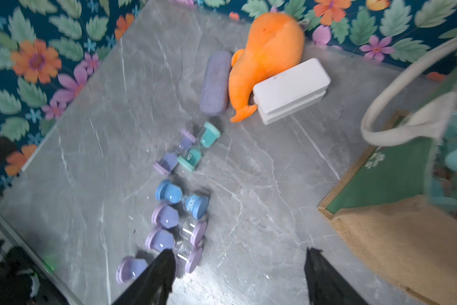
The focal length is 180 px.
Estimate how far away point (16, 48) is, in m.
0.433
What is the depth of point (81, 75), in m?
0.554
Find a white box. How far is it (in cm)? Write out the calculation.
Position in the image: (289, 86)
Edge pixels: (257, 107), (327, 73)
Size in pixels = √((327 − 257)² + (107 − 73)²) = 78 px
Real size ≈ 14.7 cm
Depth = focal length × real size ÷ size in pixels = 180 × 14.7 ÷ 78 = 33.9 cm
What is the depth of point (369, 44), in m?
0.368
